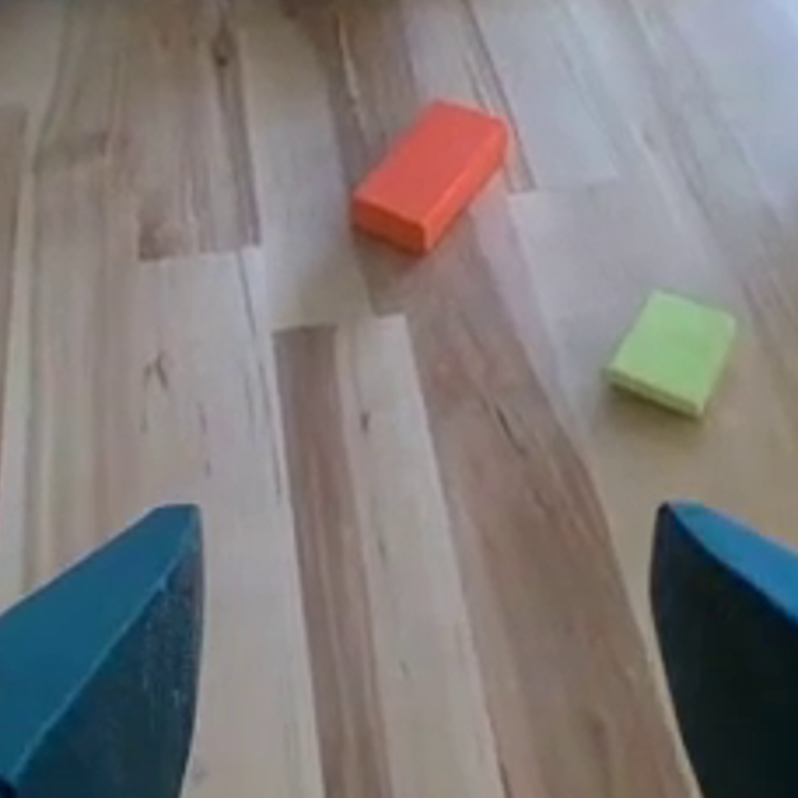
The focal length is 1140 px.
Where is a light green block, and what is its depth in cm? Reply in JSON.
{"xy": [673, 355], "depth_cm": 34.0}
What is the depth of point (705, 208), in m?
0.40
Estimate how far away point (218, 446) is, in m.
0.35
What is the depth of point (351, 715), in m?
0.30
